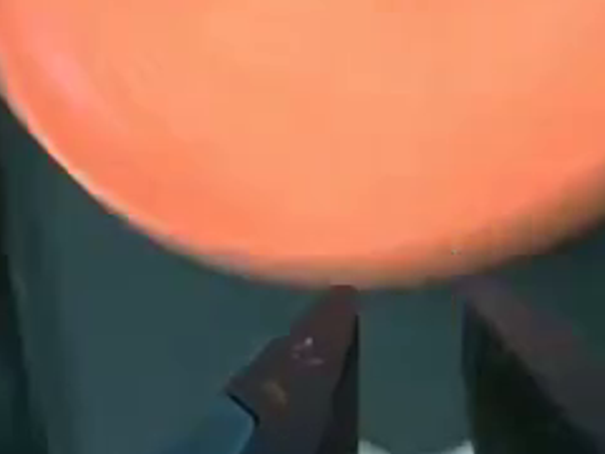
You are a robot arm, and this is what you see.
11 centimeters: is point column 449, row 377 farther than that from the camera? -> Yes.
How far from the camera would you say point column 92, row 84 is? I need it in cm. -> 23.3 centimeters.
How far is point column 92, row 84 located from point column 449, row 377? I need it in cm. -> 12.7 centimeters.
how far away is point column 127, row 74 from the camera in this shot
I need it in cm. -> 23.3 centimeters.
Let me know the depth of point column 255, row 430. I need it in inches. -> 2.7 inches.
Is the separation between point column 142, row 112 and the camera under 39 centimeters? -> Yes.
